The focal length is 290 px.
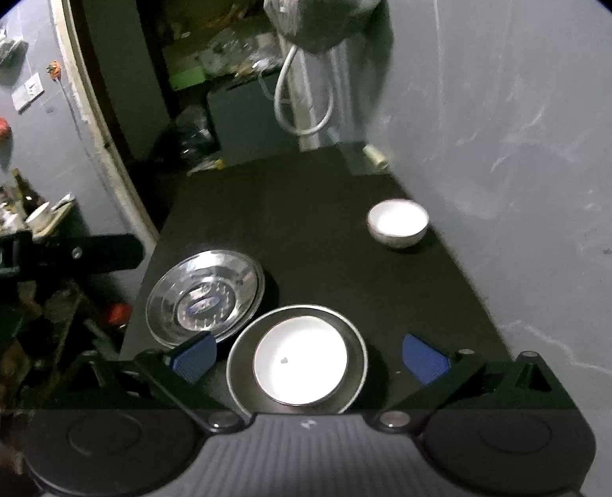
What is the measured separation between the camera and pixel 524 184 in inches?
8.13

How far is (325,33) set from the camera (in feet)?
1.399

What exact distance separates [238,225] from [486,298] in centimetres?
40.6

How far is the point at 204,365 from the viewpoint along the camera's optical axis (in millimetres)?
109

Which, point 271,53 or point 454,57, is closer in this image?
point 454,57

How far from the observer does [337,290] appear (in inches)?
14.25

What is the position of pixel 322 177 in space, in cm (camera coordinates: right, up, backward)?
(3.3, 14.7, -59.5)

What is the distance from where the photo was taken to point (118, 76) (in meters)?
1.329

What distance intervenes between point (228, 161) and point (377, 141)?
35.95 inches

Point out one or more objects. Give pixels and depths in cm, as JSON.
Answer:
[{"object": "white hose", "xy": [278, 104], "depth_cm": 73.4}, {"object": "small cream roll", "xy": [377, 155], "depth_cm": 59.4}, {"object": "shiny steel plate", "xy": [205, 290], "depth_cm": 38.5}, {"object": "white bowl", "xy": [300, 361], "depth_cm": 25.2}, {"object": "plastic bag", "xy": [321, 16], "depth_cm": 37.3}, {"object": "grey wall", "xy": [502, 148], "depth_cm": 22.3}]

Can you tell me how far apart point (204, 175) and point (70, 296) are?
92.8 cm

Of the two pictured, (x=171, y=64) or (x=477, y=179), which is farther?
(x=171, y=64)

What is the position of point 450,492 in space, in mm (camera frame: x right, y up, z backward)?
(23, -38, -30)

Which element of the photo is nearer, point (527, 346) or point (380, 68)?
point (527, 346)

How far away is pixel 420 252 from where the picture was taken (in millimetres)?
389

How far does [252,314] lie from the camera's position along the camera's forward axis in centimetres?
31.6

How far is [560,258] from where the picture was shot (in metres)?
0.174

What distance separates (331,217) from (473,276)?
24.3 centimetres
